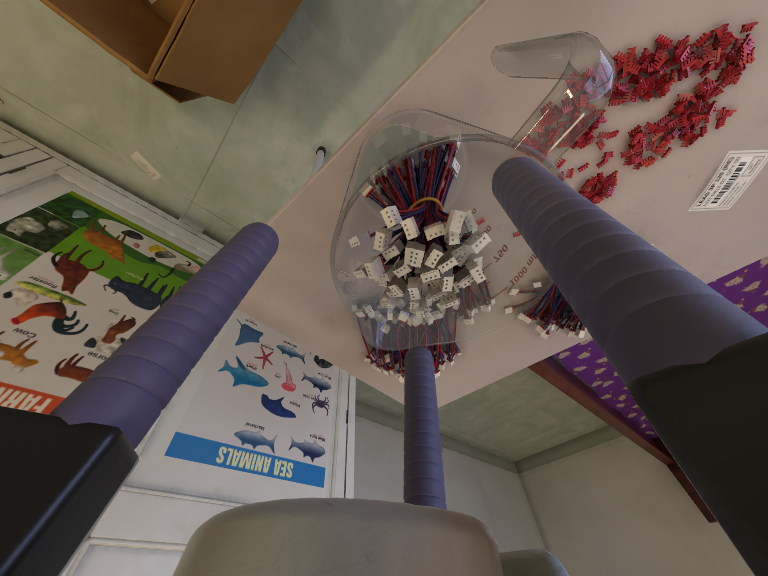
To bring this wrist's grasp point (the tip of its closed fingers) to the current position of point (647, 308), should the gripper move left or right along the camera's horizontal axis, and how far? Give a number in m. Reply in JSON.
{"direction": "right", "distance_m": 0.032}

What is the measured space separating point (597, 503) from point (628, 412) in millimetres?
866

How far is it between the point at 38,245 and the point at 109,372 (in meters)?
0.864

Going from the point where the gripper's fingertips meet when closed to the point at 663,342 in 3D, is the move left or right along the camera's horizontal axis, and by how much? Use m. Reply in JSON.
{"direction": "right", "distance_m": 0.031}

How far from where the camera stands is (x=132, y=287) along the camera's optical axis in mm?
678

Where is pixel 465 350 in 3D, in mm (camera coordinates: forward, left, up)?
(421, -120, -92)

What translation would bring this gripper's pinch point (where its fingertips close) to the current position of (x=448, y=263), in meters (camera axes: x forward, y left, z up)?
(0.010, -0.029, 0.002)

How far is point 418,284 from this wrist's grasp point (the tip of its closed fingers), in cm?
2.9

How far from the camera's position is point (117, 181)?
0.827 m

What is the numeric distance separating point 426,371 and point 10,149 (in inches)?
43.75

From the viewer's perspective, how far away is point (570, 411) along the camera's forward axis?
1901 millimetres

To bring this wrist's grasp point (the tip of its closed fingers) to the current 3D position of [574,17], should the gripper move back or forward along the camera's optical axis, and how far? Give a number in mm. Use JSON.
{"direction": "forward", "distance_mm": 56}

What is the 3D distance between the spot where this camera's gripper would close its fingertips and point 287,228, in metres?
0.180

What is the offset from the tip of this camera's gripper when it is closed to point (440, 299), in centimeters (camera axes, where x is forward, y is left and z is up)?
(3.4, -3.0, -1.8)

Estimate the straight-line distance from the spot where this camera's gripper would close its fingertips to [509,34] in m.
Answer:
0.195

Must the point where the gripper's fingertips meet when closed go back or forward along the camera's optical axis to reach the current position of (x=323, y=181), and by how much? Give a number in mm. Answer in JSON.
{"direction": "forward", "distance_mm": 115}

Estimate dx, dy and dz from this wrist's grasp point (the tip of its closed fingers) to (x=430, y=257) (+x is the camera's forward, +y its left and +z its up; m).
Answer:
(0.007, -0.019, 0.005)

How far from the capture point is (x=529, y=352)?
0.434 meters

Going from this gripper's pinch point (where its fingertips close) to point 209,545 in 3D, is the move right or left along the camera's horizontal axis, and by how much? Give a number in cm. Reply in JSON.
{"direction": "left", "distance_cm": 2.8}

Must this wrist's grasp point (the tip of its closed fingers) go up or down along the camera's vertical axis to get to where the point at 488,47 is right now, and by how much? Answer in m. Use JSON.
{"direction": "up", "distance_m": 0.160}
